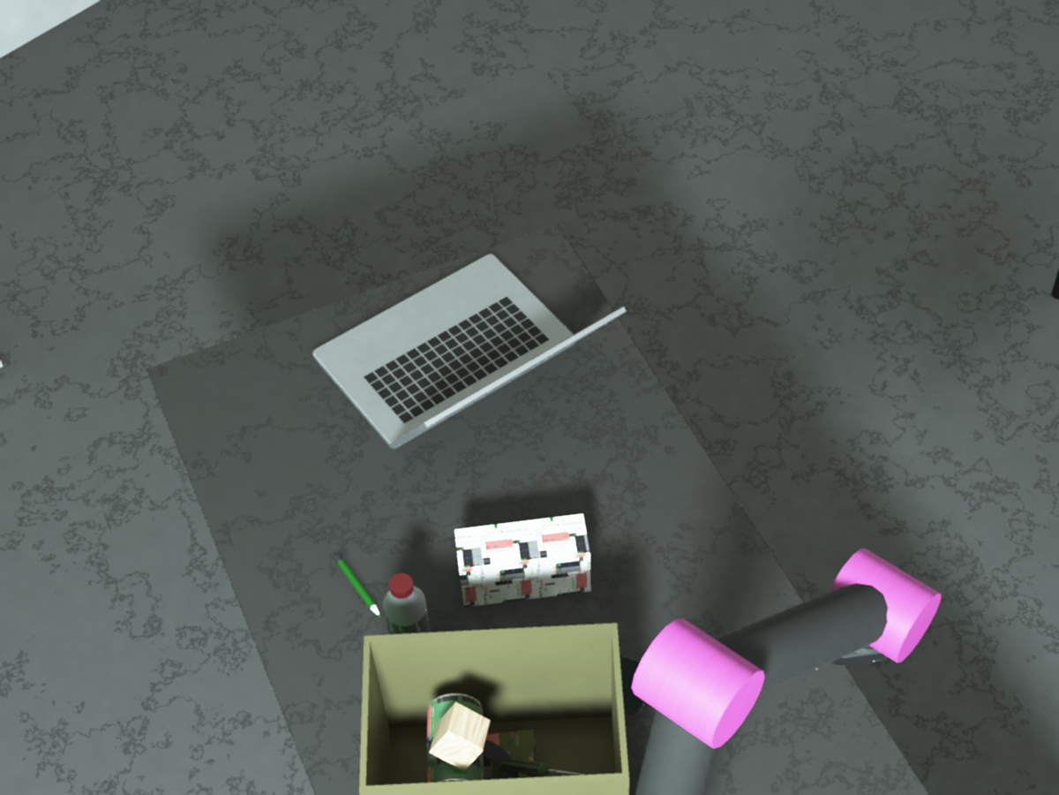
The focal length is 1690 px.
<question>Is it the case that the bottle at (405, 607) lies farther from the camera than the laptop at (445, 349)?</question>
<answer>no</answer>
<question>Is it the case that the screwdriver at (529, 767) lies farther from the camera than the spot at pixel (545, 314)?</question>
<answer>no</answer>
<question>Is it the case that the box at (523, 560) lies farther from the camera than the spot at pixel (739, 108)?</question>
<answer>no</answer>
